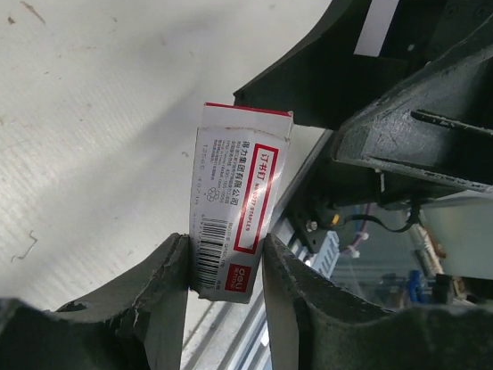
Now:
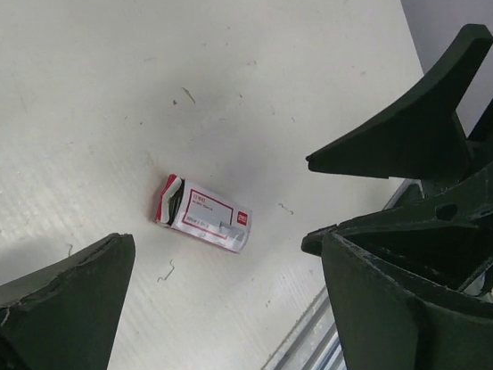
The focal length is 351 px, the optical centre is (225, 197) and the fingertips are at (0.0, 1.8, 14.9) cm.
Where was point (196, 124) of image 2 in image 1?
[51, 52]
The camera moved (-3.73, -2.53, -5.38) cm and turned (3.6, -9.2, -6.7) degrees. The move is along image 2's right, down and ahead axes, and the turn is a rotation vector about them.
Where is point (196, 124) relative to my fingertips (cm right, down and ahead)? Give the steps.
In image 1: (51, 52)
Lens distortion: small
Without the rotation = (51, 52) rotated by (-3.6, 9.2, 6.7) degrees = (135, 70)
Shift in x = 135 - 196 = -61 px
Pixels from centre = 135 - 225 = -90 px
Depth = (focal length × move right - pixels from centre × move ahead) / shift = (351 × (-3.73) - (-90) × (-5.38)) / (-61) = (-1309.23 - 484.2) / (-61) = -1793.43 / (-61) = 29.4 cm
Right of the camera = (x - centre x) × depth / focal length = (196 - 225) × 29.4 / 351 = -2.4 cm
Down from the camera = (y - centre y) × depth / focal length = (124 - 197) × 29.4 / 351 = -6.1 cm
From the fingertips = (right, down, depth) - fingertips = (-2.4, -6.1, 29.4) - (0.0, 1.8, 14.9) = (-2.4, -7.9, 14.5) cm
Between the fingers? no
